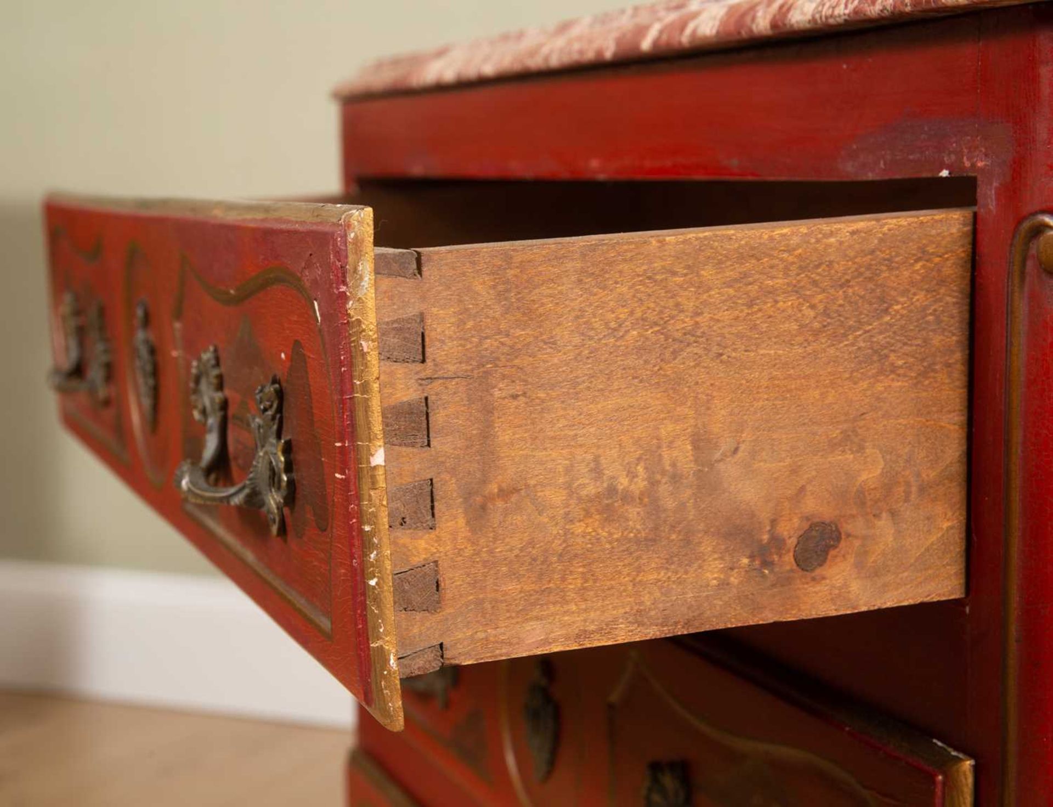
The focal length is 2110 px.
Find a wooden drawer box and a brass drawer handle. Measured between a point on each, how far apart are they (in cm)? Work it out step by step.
Wooden drawer box: pixel (527, 418), depth ~ 86.6 cm
Brass drawer handle: pixel (213, 454), depth ~ 100.5 cm
Gap in the image plane ~ 15.1 cm
Depth gap = 100.5 - 86.6 = 13.9 cm
Total distance = sqrt(gap in the image plane**2 + depth gap**2) = sqrt(15.1**2 + 13.9**2) = 20.5 cm
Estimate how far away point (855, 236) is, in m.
0.90
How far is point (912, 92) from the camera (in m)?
0.93
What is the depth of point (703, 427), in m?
0.89
